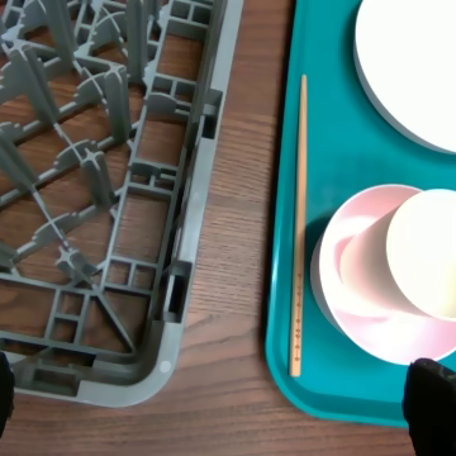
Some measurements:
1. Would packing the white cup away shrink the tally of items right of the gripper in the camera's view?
Yes
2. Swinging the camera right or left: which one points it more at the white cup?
Right
